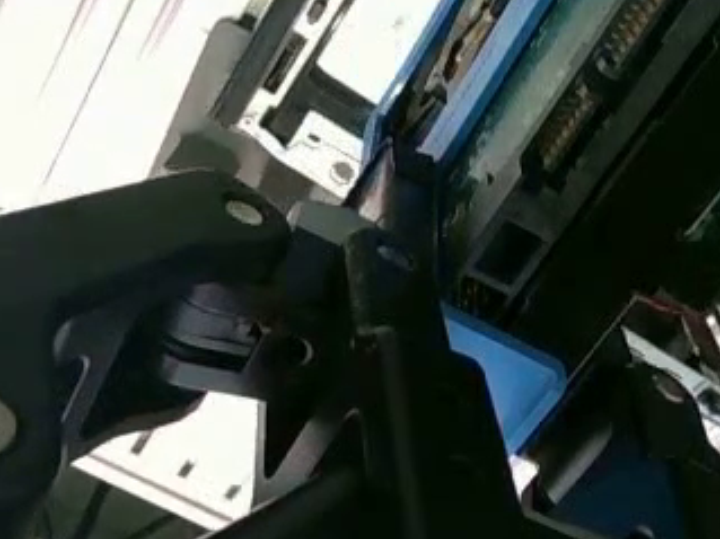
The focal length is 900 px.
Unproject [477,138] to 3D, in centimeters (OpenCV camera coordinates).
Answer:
(2.1, -2.3, 15.6)

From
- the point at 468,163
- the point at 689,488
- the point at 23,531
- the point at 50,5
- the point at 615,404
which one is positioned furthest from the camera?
the point at 50,5

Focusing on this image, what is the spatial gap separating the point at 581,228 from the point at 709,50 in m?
0.030

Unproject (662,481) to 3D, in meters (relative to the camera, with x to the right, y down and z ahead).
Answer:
(0.036, 0.025, 0.102)

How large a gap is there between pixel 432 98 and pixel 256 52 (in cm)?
16.4

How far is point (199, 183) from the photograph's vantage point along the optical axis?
0.116m

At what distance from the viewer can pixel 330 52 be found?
35.2 cm

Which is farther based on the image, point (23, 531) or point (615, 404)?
point (615, 404)

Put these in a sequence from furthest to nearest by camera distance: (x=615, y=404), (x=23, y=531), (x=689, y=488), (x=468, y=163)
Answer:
(x=468, y=163) → (x=615, y=404) → (x=689, y=488) → (x=23, y=531)

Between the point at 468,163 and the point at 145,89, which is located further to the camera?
the point at 145,89

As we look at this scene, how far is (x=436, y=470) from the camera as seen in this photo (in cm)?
8.3

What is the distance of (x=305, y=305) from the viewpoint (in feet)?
0.389

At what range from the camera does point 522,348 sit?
129mm

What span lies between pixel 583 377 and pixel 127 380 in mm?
68

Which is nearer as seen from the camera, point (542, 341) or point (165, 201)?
point (165, 201)

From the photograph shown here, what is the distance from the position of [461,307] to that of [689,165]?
3.9 cm

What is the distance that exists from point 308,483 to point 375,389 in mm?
13

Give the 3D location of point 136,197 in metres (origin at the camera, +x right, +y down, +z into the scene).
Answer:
(-0.026, -0.008, 0.108)

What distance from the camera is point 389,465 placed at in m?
0.083

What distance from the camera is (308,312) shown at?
11.8cm

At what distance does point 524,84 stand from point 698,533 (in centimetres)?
7.8

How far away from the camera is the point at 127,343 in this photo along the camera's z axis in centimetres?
10.5

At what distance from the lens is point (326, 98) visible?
356 millimetres
